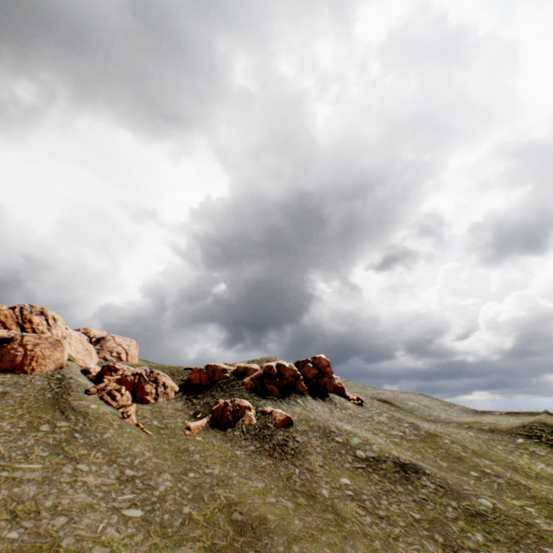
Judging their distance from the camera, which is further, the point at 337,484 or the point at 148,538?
the point at 337,484

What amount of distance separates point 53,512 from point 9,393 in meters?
19.4

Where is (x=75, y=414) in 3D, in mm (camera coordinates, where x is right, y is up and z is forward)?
(-22592, -15498, 31094)

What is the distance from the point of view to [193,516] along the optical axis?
22.8 m

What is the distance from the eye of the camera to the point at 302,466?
31359 millimetres

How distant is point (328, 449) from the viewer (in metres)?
34.8

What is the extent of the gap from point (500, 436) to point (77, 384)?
69178 millimetres

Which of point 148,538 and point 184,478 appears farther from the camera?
point 184,478

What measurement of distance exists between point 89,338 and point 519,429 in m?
95.0

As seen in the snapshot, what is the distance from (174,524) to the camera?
71.4ft

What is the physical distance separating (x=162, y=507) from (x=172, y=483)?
322cm

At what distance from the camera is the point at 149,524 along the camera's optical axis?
21.3 m

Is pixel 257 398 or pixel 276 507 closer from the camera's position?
pixel 276 507

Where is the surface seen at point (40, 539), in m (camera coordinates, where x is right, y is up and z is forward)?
(-15.06, -16.77, 17.62)

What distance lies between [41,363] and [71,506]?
26.1 m

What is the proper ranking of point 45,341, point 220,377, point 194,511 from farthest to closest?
point 220,377 > point 45,341 > point 194,511

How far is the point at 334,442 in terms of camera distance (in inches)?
1430

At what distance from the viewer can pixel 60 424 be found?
94.2 feet

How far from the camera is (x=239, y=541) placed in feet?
68.5

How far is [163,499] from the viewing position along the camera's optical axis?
23953 mm

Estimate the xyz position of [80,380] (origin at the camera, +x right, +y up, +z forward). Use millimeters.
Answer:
(-28246, -15027, 39906)

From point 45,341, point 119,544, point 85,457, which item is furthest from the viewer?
point 45,341

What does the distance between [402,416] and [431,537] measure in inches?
1204
